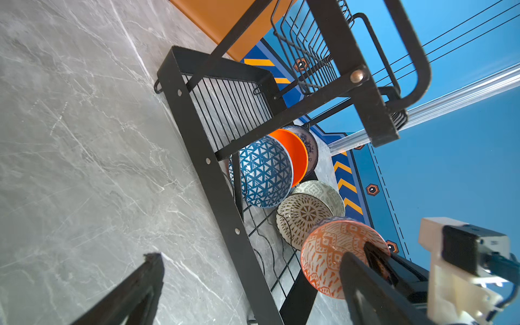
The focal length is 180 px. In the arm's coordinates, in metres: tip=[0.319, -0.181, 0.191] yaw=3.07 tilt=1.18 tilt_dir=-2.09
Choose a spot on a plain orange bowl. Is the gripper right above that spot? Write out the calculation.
Plain orange bowl: pixel (289, 140)
Going straight down, the gripper lands at: (133, 268)
Offset right in the image ≈ 0.181 m
Offset up in the image ≈ 0.200 m
Image right, in the arm's axes = (cos(yaw), sin(yaw)) = (cos(3.07), sin(3.07)) = (-0.997, 0.072)
Image up, in the arm's axes = (-sin(yaw), cos(yaw)) = (-0.072, -0.997)
Move = offset right × image right + offset up × image up = 0.181 × (-0.997, 0.072) + 0.200 × (-0.072, -0.997) = (-0.195, -0.186) m
Target = tip + move = (0.319, -0.181) + (-0.195, -0.186) = (0.124, -0.367) m
Distance to move = √((-0.195)² + (-0.186)²) = 0.269 m
Lined up (within 0.02 m)? 0.269 ≥ 0.02, so no
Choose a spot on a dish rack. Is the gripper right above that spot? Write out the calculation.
Dish rack: pixel (224, 98)
Going straight down, the gripper lands at: (133, 268)
Offset right in the image ≈ 0.089 m
Offset up in the image ≈ 0.304 m
Image right, in the arm's axes = (cos(yaw), sin(yaw)) = (cos(3.07), sin(3.07)) = (-0.997, 0.072)
Image up, in the arm's axes = (-sin(yaw), cos(yaw)) = (-0.072, -0.997)
Move = offset right × image right + offset up × image up = 0.089 × (-0.997, 0.072) + 0.304 × (-0.072, -0.997) = (-0.111, -0.297) m
Target = tip + move = (0.319, -0.181) + (-0.111, -0.297) = (0.208, -0.478) m
Distance to move = √((-0.111)² + (-0.297)²) = 0.317 m
Lined up (within 0.02 m)? 0.317 ≥ 0.02, so no
